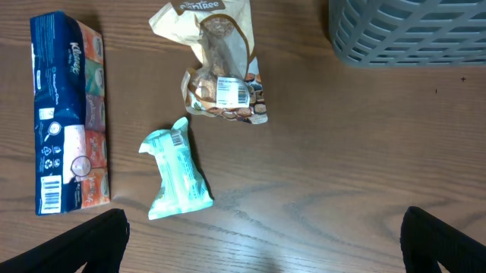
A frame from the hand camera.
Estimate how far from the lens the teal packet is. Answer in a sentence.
It's 32.1 centimeters away.
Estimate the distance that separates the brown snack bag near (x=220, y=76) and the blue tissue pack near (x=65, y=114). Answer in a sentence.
They're about 20.6 centimeters apart.
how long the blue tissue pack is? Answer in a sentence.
I'd say 25.9 centimeters.
